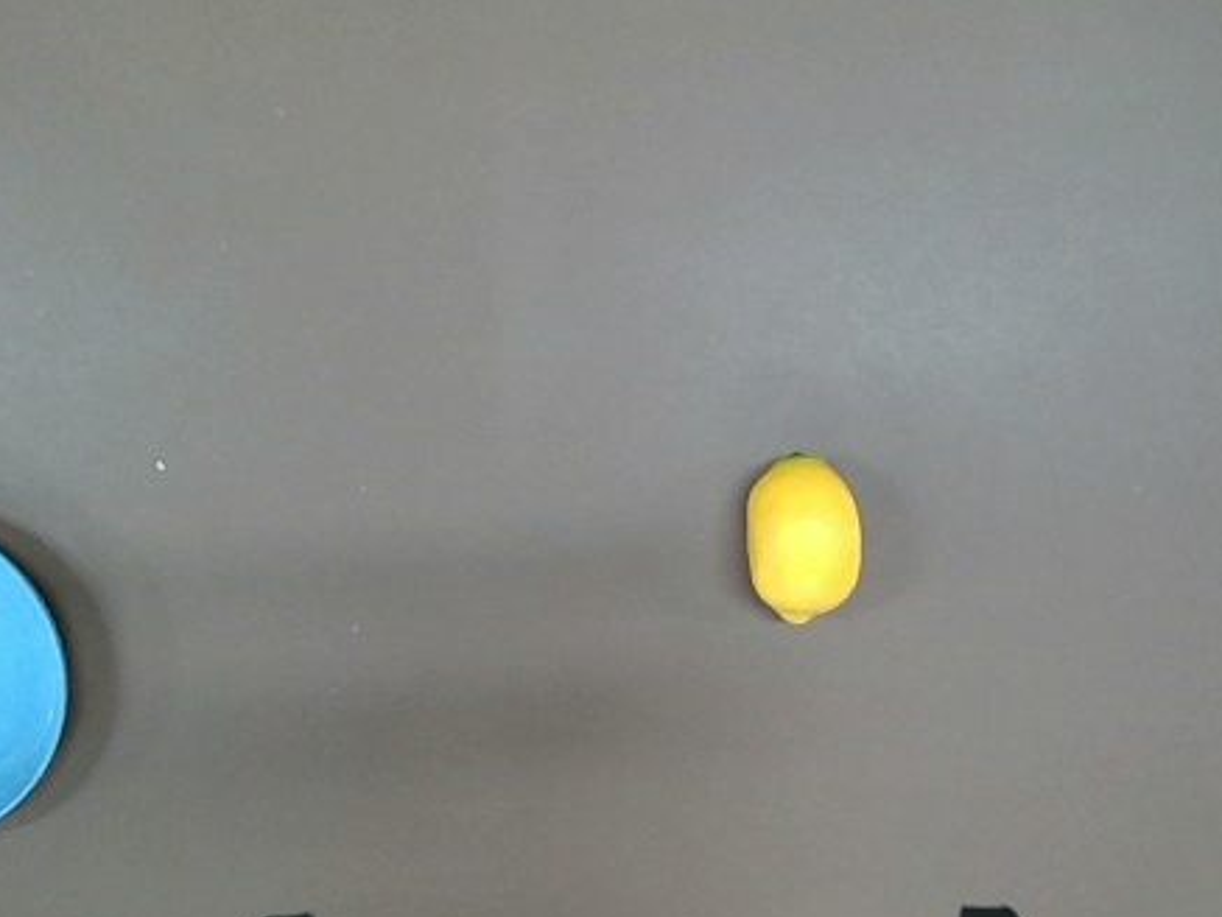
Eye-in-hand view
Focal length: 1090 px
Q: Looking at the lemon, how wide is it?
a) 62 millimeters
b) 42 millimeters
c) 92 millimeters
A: a) 62 millimeters
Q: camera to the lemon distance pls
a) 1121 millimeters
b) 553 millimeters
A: b) 553 millimeters
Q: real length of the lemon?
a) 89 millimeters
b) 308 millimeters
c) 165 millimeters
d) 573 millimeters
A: a) 89 millimeters
